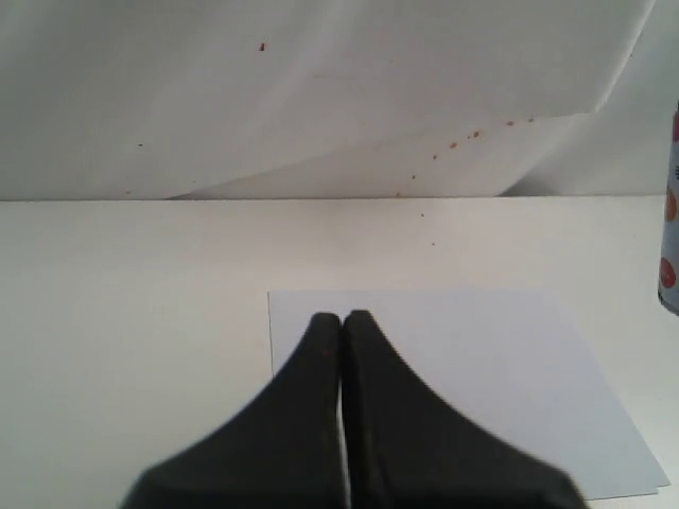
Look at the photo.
the paper seen at (488, 383) z distance from camera = 0.480 metres
the spot at pixel (331, 209) camera distance = 0.638 metres
depth of the spot at pixel (488, 456) = 0.061 metres
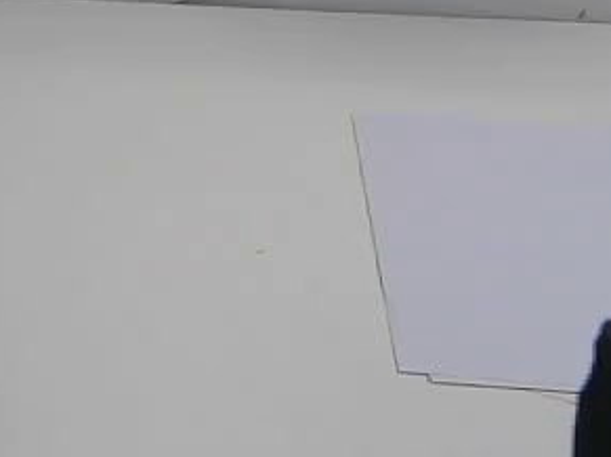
the spot at pixel (221, 55) z distance from camera = 0.626 metres
the spot at pixel (473, 428) camera distance = 0.395 metres
depth of the spot at pixel (376, 321) = 0.438 metres
